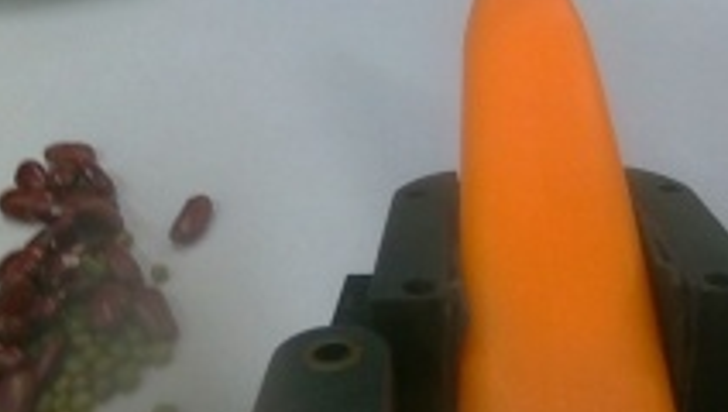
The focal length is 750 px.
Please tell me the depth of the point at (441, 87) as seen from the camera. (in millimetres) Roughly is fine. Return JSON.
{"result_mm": 229}
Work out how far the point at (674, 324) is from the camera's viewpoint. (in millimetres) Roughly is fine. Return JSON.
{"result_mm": 74}
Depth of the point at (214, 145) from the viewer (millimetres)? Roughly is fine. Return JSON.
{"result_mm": 224}
